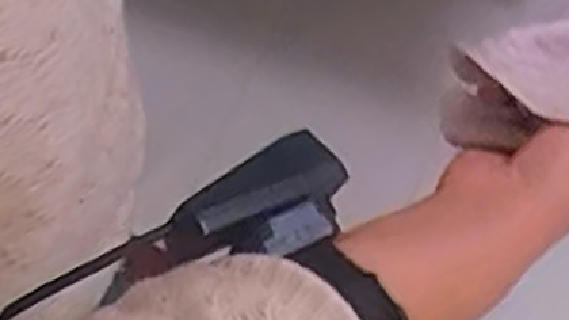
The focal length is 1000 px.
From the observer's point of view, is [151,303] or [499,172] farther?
[499,172]

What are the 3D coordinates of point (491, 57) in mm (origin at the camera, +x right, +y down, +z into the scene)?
(90, -45, 430)

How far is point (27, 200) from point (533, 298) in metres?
1.125

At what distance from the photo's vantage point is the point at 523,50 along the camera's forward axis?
43.7 centimetres

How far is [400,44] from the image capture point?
1.683 meters

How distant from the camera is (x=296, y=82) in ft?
5.557

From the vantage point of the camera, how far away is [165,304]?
352 mm

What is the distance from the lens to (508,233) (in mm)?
414

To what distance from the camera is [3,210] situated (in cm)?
29.2

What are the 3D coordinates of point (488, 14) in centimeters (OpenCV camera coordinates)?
(35.4, -25.3, 171.9)

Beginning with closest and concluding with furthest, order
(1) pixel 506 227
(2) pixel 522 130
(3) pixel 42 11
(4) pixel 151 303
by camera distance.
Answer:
(3) pixel 42 11
(4) pixel 151 303
(1) pixel 506 227
(2) pixel 522 130

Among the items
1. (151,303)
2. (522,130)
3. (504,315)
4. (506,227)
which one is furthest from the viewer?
(504,315)

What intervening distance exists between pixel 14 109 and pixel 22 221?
50mm

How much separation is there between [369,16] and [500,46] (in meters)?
1.292

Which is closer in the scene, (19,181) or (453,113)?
(19,181)

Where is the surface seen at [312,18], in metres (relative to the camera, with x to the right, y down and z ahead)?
(0.048, -0.243, 1.728)

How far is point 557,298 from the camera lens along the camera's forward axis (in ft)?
4.409

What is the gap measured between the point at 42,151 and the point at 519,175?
22.1 centimetres

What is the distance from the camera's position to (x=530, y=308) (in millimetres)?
1322

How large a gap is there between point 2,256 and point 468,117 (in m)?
0.254

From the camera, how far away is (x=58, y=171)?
0.297 m

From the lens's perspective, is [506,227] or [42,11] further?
[506,227]

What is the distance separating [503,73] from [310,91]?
1.264 metres
